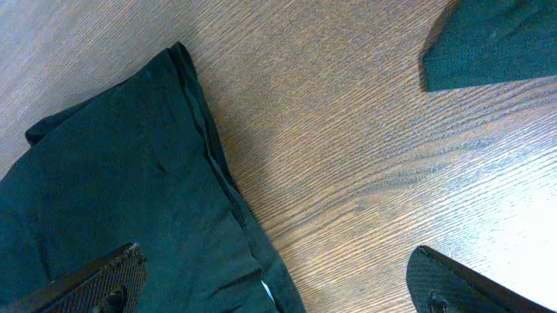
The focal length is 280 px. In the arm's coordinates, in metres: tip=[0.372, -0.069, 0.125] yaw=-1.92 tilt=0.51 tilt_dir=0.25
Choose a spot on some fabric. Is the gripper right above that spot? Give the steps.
Fabric: pixel (118, 181)
Going straight down, the gripper lands at: (328, 198)
Error right in the picture ≈ -0.208 m
Error up in the picture ≈ 0.006 m
Picture right, in the arm's axes = (cos(yaw), sin(yaw)) = (cos(-1.92), sin(-1.92)) = (-0.342, -0.940)
Picture up, in the arm's axes = (-sin(yaw), cos(yaw)) = (0.940, -0.342)
Move = error right × picture right + error up × picture up = -0.208 × (-0.342, -0.940) + 0.006 × (0.940, -0.342) = (0.077, 0.193) m
Target = tip + move = (0.372, -0.069) + (0.077, 0.193) = (0.449, 0.124) m
Length of the move = √(0.077² + 0.193²) = 0.208 m
Lined up (within 0.02 m)? 0.208 ≥ 0.02, so no
